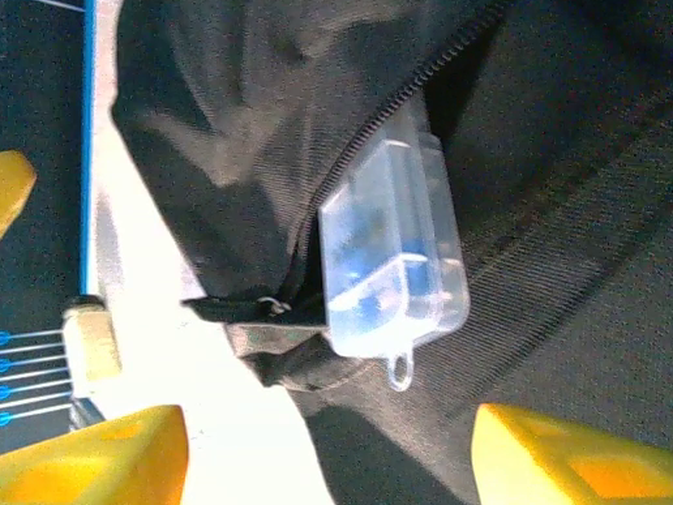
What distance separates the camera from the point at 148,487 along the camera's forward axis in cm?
7.4

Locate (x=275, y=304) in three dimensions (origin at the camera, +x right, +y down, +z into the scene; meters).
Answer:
(-0.025, 0.021, 0.211)

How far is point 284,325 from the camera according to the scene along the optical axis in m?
0.203

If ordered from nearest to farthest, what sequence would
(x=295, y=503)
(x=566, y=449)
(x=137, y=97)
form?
(x=566, y=449), (x=137, y=97), (x=295, y=503)

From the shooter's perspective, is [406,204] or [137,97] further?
[137,97]

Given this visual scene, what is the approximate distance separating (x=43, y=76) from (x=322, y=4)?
2.046ft

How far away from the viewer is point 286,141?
182 mm

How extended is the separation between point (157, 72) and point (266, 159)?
85 millimetres

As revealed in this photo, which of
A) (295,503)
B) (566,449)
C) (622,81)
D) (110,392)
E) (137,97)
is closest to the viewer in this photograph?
(566,449)

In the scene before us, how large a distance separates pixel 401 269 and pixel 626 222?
0.057 meters

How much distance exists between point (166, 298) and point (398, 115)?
377mm

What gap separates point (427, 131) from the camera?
13.8 centimetres

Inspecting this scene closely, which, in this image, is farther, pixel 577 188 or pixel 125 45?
pixel 125 45

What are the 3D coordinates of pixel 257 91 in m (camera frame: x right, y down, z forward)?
(-0.029, -0.059, 0.185)

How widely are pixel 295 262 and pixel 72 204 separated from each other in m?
0.603

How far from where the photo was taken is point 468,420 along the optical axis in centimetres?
17.9

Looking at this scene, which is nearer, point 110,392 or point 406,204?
point 406,204

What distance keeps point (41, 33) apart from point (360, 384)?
650 millimetres

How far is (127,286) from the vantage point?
537mm

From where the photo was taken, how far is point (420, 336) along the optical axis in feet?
0.427

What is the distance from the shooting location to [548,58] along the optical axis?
0.132 m

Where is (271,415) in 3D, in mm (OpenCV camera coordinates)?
(-43, 109, 341)

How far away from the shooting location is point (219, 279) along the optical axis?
0.758 ft
